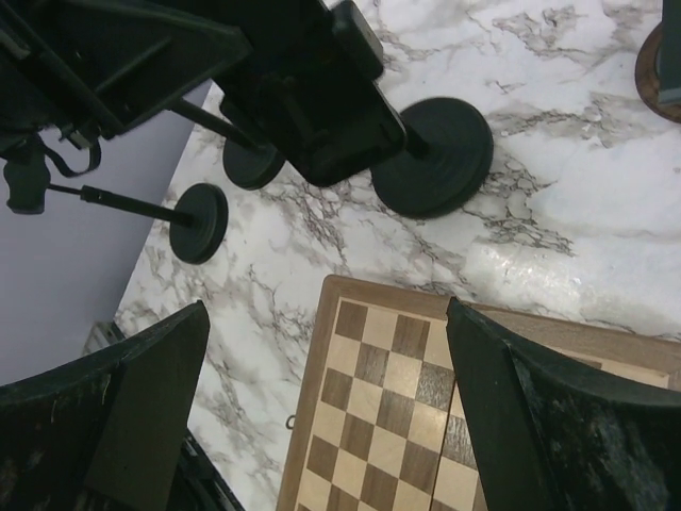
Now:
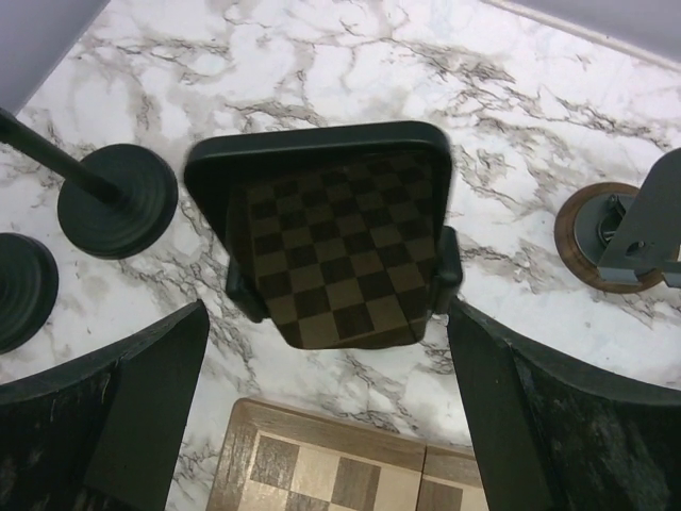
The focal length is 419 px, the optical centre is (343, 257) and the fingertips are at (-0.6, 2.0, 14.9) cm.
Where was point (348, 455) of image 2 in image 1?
[404, 312]
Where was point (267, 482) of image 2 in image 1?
[346, 335]
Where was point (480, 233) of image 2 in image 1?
[543, 98]
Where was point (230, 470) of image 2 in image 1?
[321, 328]
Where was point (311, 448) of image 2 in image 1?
[376, 308]
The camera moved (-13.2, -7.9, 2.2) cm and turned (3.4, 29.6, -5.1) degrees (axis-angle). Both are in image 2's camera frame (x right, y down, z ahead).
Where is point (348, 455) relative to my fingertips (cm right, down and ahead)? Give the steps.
Match in image 1: (404, 312)
Lens distortion: small
Without the rotation = (404, 312) rotated by (-3.4, -29.6, 5.1) degrees = (172, 338)
Parallax in x = 172 − 348 = -176 px
Pixels from centre = 172 − 343 = -171 px
Depth = (focal length × move right − pixels from centre × move ahead) / parallax = (419 × (-13.2) − (-171) × 2.2) / (-176) = (-5530.8 − (-376.2)) / (-176) = -5154.6 / (-176) = 29.3 cm
Right of the camera = (x − centre x) × depth / focal length = (348 − 343) × 29.3 / 419 = 0.3 cm
Down from the camera = (y − centre y) × depth / focal length = (455 − 257) × 29.3 / 419 = 13.8 cm
From the fingertips = (right, down, depth) − fingertips = (0.3, 13.8, 29.3) − (-0.6, 2.0, 14.9) = (0.9, 11.8, 14.4) cm
Would closing now pinch that exact spot? no
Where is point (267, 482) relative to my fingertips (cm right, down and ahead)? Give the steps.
Match in image 1: (346, 335)
Lens distortion: small
Without the rotation = (346, 335) rotated by (-3.4, -29.6, 5.1) degrees = (97, 365)
Parallax in x = 97 − 267 = -170 px
Pixels from centre = 97 − 343 = -246 px
Depth = (focal length × move right − pixels from centre × move ahead) / parallax = (419 × (-13.2) − (-246) × 2.2) / (-170) = (-5530.8 − (-541.2)) / (-170) = -4989.6 / (-170) = 29.4 cm
Right of the camera = (x − centre x) × depth / focal length = (267 − 343) × 29.4 / 419 = -5.3 cm
Down from the camera = (y − centre y) × depth / focal length = (482 − 257) × 29.4 / 419 = 15.8 cm
From the fingertips = (right, down, depth) − fingertips = (-5.3, 15.8, 29.4) − (-0.6, 2.0, 14.9) = (-4.7, 13.8, 14.5) cm
Would closing now pinch that exact spot? no
